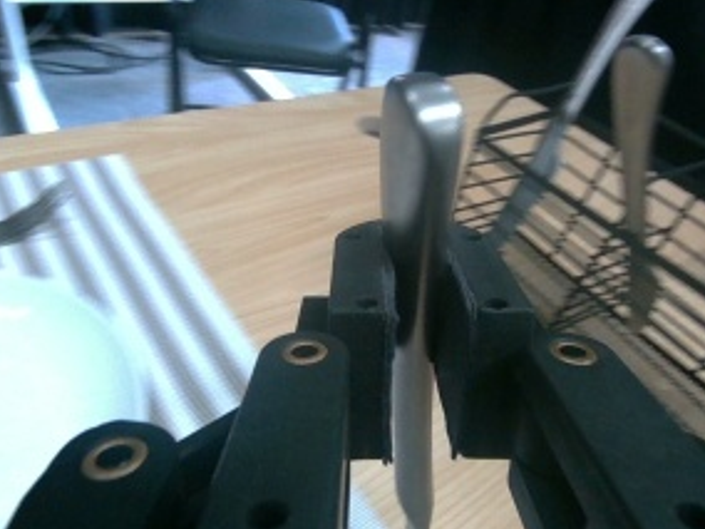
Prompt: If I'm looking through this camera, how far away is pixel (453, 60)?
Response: 152.2 centimeters

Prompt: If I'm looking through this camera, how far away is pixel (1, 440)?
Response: 24.7 centimeters

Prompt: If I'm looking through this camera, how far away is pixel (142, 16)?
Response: 206.8 centimeters

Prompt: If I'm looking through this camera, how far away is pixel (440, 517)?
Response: 26.0 centimeters

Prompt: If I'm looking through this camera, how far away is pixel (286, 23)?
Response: 121.9 centimeters

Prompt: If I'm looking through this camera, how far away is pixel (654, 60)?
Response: 15.7 centimeters

